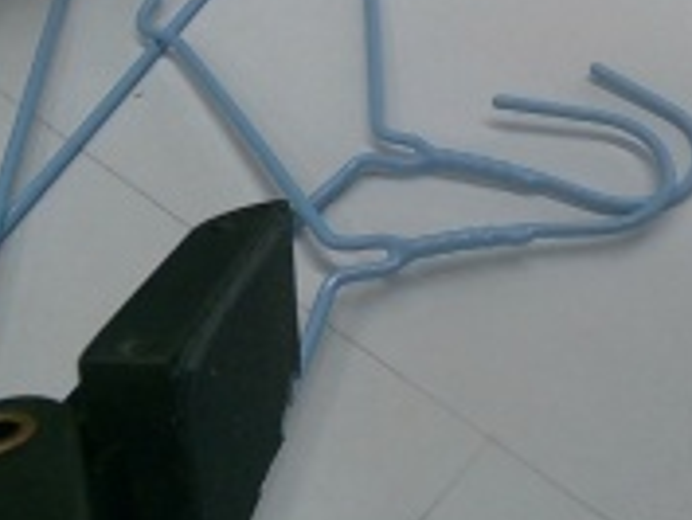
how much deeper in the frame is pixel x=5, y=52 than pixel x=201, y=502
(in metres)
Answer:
about 0.261 meters
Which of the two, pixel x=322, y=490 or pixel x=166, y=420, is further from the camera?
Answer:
pixel x=322, y=490
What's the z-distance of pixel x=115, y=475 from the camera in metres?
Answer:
about 0.074 meters
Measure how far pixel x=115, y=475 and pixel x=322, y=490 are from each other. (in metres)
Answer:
about 0.129 meters
